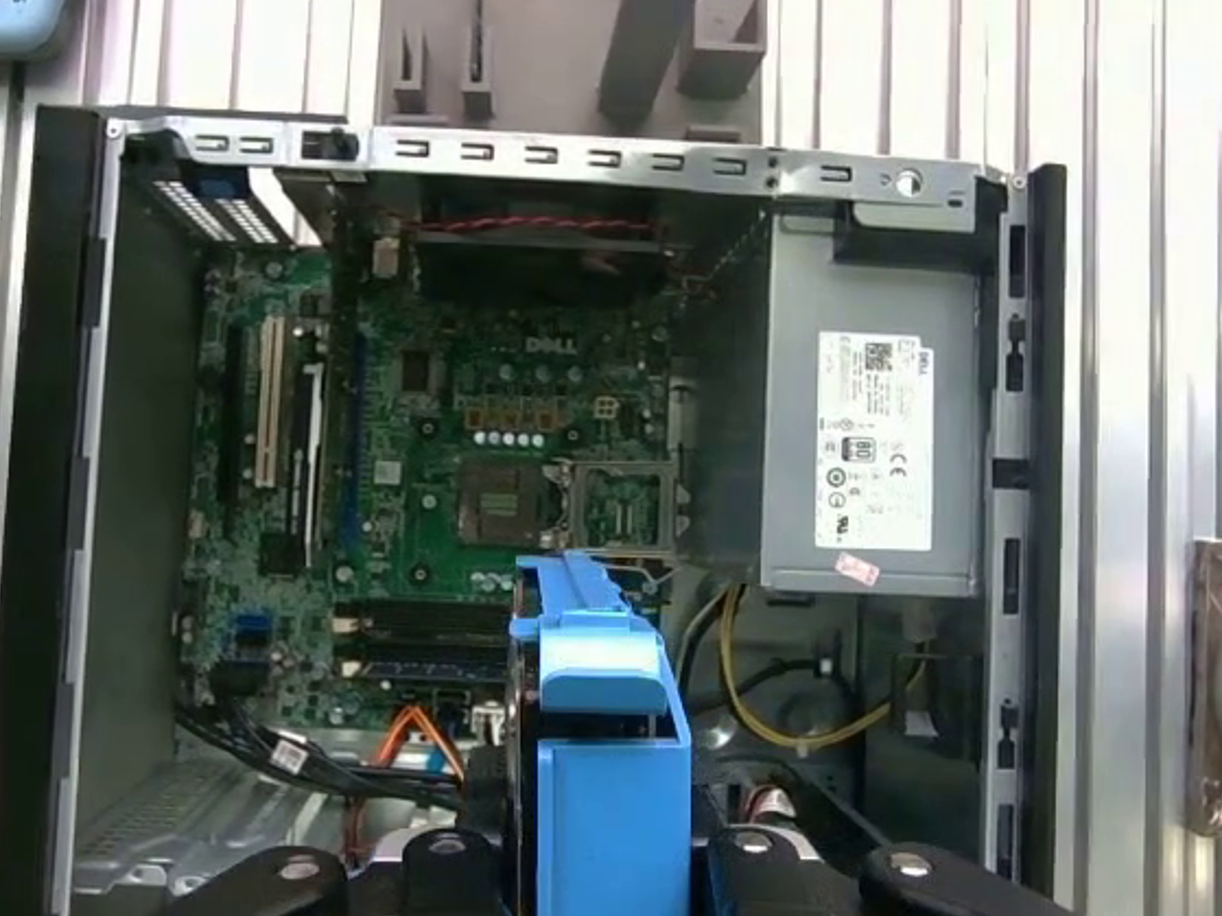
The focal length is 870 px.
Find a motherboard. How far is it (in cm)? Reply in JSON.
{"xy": [394, 442], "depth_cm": 44.5}
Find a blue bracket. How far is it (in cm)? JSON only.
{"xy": [613, 788], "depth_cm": 11.6}
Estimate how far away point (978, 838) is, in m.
0.301
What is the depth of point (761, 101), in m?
0.476
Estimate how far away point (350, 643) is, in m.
0.425
